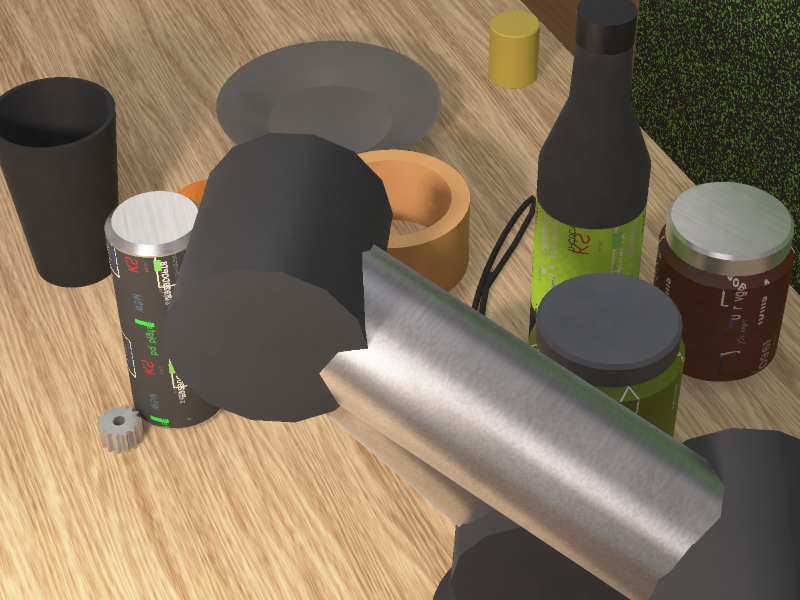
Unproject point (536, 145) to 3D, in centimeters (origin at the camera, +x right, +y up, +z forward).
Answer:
(9.4, 10.6, 111.2)

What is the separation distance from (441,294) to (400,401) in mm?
47

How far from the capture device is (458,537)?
0.698 meters

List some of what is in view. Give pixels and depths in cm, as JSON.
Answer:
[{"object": "cylinder", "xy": [513, 49], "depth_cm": 114.1}, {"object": "can", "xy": [144, 300], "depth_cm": 84.4}]

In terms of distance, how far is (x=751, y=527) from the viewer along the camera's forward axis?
0.579 metres

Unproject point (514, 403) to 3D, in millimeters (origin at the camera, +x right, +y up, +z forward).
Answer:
(42, -38, 599)

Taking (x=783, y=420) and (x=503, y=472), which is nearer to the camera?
(x=503, y=472)

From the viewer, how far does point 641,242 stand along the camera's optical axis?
0.889 m

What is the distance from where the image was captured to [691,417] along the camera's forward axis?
0.915 m

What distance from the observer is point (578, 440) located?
59.5cm

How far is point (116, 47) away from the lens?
3.974 ft

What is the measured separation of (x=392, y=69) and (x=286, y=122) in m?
0.089

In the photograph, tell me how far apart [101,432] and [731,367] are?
0.355 m

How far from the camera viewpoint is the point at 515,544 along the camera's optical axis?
673 mm

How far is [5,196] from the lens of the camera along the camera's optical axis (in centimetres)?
107.6

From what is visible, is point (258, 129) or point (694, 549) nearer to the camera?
point (694, 549)

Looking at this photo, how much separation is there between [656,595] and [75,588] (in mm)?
356

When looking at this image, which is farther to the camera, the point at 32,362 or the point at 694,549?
the point at 32,362
